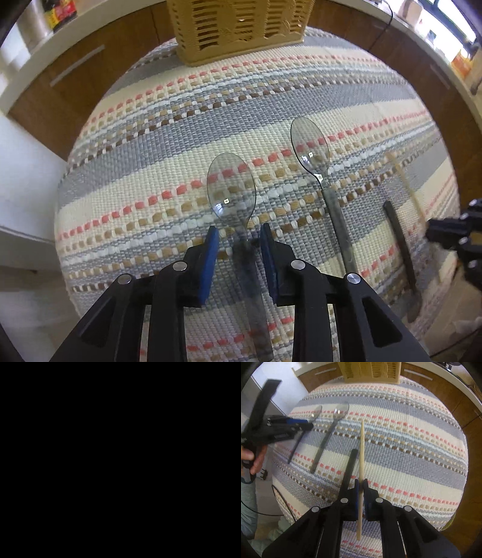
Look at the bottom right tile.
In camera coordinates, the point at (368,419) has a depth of 18 centimetres.
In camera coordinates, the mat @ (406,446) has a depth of 15 centimetres.
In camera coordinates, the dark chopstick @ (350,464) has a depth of 16 centimetres.
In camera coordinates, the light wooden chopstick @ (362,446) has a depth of 15 centimetres.
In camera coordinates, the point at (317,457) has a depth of 17 centimetres.
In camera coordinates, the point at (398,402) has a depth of 18 centimetres.
